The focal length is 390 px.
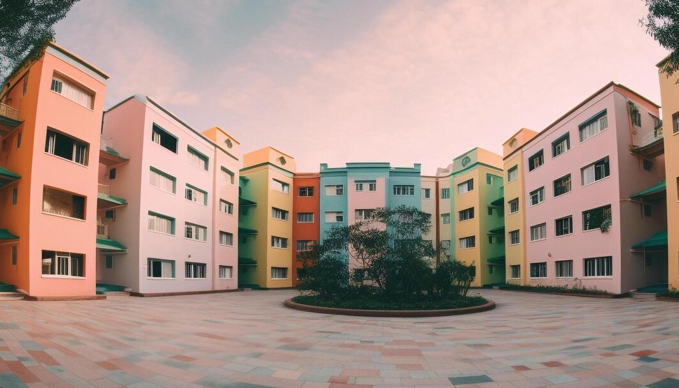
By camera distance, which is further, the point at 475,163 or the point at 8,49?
the point at 475,163

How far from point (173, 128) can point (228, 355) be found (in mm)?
24560

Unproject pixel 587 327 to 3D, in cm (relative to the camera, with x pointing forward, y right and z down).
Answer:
(1041, 736, 393)

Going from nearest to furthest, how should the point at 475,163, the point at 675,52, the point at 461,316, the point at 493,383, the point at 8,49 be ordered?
the point at 493,383 < the point at 675,52 < the point at 8,49 < the point at 461,316 < the point at 475,163

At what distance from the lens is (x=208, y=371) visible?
22.5 ft

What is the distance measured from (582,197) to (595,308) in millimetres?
10491

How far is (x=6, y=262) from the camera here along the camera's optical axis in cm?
2097

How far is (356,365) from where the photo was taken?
23.2 ft

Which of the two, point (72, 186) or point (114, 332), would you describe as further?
point (72, 186)

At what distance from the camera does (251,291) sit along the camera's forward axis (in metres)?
33.0

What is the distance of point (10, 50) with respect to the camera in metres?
9.49

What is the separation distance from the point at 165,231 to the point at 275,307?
43.1ft

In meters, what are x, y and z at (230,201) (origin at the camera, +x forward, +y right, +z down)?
(35.81, -8.91, 0.80)

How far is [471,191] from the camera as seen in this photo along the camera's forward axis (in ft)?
126

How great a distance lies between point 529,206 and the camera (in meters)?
29.5

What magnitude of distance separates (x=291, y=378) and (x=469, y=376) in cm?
290

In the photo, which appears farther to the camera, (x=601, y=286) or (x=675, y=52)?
(x=601, y=286)

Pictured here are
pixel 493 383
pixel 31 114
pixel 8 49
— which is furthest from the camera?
pixel 31 114

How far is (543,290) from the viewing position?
2552 cm

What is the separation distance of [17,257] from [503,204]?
3440cm

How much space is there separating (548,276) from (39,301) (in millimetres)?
29137

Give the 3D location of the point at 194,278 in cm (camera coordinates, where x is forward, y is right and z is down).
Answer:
(3028, -1009, 629)

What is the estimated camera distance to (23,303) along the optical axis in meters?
17.6
